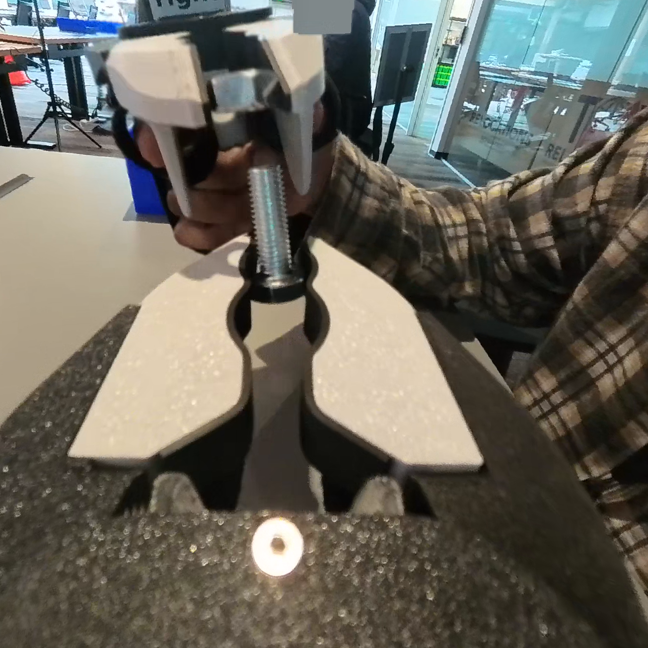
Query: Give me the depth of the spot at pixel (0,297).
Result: About 335 mm from the camera.
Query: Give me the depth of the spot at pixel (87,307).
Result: About 346 mm from the camera.
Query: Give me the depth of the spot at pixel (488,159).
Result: About 3717 mm from the camera.
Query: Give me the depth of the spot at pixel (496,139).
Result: About 3656 mm from the camera.
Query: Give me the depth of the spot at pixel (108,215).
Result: About 493 mm from the camera.
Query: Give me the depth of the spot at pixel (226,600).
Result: About 48 mm from the camera.
